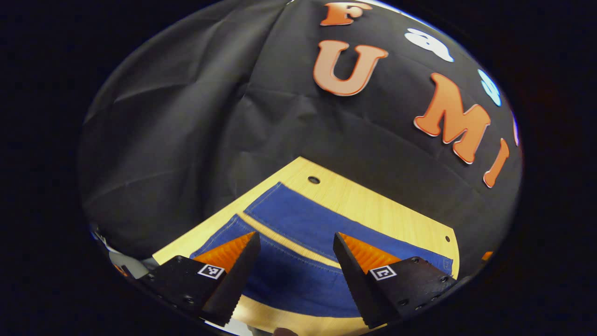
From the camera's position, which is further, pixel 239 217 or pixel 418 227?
pixel 418 227

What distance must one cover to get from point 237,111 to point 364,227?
78.6 centimetres

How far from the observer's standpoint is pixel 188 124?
44.1 centimetres

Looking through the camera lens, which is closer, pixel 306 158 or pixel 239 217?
pixel 239 217

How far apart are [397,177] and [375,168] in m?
0.11

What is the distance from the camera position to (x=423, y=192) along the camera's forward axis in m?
0.52

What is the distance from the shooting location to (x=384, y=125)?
46.9cm

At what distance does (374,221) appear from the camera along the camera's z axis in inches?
19.64

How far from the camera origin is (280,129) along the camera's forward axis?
66.9cm

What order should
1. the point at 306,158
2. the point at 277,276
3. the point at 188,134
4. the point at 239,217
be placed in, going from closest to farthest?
1. the point at 277,276
2. the point at 239,217
3. the point at 188,134
4. the point at 306,158

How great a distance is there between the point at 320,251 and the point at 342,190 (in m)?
0.34

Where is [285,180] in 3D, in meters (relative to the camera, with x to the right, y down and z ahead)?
(-0.054, 0.037, 0.586)

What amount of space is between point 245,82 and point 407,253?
1052mm

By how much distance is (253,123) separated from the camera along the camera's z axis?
0.67 meters

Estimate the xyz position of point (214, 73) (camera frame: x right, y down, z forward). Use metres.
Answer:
(-0.327, -0.434, 0.385)

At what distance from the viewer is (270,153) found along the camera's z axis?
0.75m

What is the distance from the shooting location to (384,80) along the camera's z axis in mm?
370

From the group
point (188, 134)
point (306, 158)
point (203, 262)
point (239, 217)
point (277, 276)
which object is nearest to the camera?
point (203, 262)

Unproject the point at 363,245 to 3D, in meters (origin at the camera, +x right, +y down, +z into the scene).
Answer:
(0.056, 0.073, 0.107)

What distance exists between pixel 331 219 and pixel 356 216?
0.375 ft

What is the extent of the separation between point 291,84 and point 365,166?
50.7 cm

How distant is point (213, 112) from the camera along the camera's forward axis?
517 mm

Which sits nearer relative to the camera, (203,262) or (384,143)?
(203,262)
